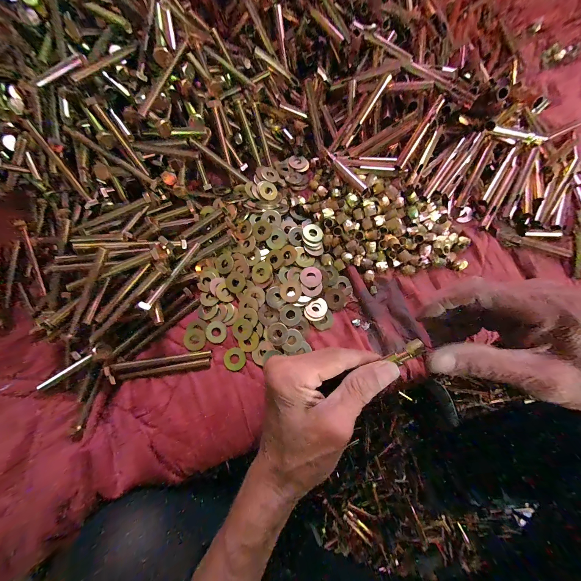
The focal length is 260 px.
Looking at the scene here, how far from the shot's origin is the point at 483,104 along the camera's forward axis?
0.968 feet

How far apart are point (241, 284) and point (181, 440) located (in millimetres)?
175

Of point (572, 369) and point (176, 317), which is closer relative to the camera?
point (572, 369)

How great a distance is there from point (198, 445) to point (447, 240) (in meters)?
0.36

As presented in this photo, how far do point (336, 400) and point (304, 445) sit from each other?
0.116 feet

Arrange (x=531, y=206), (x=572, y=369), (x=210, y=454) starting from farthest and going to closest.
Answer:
(x=531, y=206)
(x=210, y=454)
(x=572, y=369)

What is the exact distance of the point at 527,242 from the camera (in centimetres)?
31.3

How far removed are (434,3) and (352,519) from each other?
2.997 feet

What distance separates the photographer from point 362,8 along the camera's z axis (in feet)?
1.03

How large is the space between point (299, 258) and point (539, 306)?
0.21m

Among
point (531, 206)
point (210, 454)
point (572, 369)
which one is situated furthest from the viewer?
point (531, 206)

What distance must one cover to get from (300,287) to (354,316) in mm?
72

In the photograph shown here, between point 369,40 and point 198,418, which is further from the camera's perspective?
point 369,40

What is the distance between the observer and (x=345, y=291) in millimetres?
303

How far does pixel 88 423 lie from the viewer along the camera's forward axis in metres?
0.26

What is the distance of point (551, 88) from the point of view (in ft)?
1.24

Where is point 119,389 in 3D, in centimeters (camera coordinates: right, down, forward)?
(-18.2, 10.5, 27.2)

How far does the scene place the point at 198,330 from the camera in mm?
293

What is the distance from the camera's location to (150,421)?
0.862 ft

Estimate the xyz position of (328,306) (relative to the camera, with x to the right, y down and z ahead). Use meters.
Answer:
(0.045, 0.019, 0.296)

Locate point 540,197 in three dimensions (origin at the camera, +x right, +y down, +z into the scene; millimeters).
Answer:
(301, -112, 307)

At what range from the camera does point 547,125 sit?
37.2cm

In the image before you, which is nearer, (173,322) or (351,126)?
(173,322)
